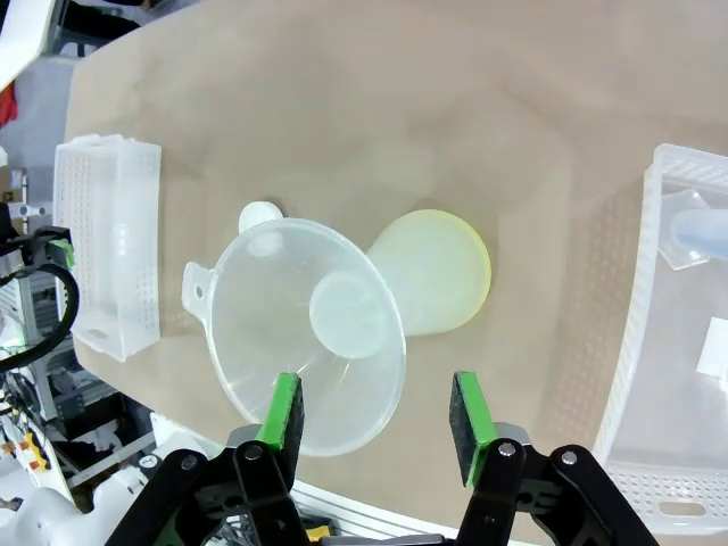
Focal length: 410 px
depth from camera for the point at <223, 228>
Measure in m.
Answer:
0.446 m
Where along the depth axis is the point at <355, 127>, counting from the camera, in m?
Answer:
0.362 m
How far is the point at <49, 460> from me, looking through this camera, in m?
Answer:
1.260 m
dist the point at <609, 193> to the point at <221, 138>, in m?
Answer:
0.395 m
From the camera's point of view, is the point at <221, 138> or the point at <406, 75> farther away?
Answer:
the point at <221, 138>
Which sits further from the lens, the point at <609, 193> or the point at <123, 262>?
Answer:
the point at <123, 262>
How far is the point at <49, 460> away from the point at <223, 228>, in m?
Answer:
1.658 m
